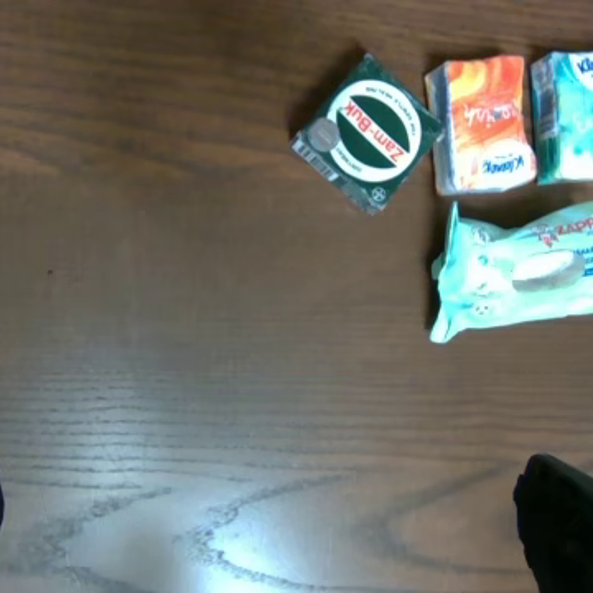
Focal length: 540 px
Query: To drag the pale green wipes pack at pixel (522, 274) toward the middle of the image, which side of it do you hold, right or left?
Result: left
Query: Pushed sideways the long way to the frame's border, which border does the orange pack at pixel (475, 89) hit, right or left?
Result: left
